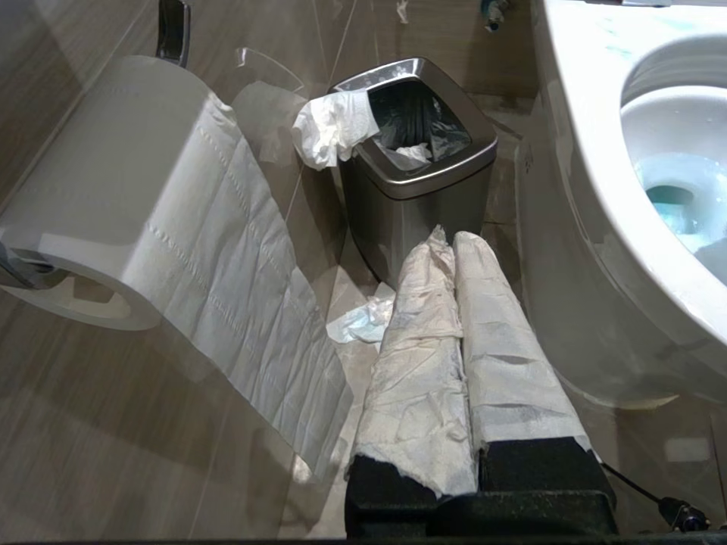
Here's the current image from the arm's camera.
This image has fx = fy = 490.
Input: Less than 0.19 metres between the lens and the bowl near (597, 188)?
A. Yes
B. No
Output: B.
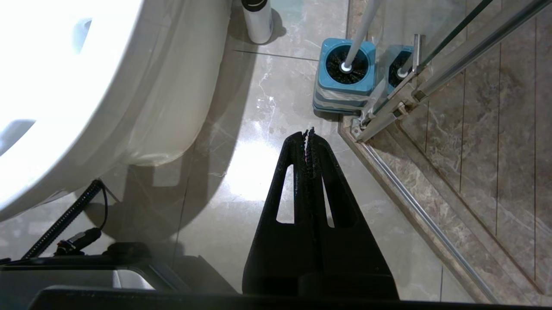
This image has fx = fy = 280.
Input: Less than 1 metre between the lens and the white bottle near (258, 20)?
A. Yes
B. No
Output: A.
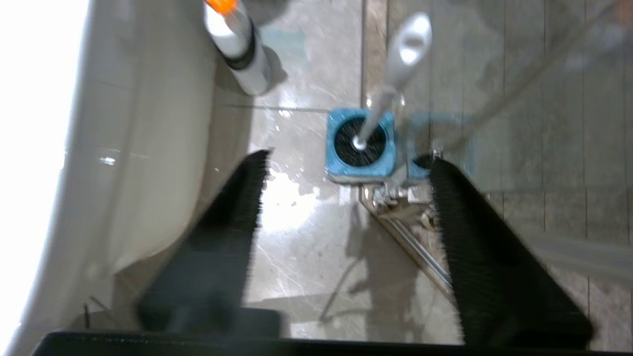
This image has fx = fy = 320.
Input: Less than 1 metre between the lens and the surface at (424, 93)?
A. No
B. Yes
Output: B.
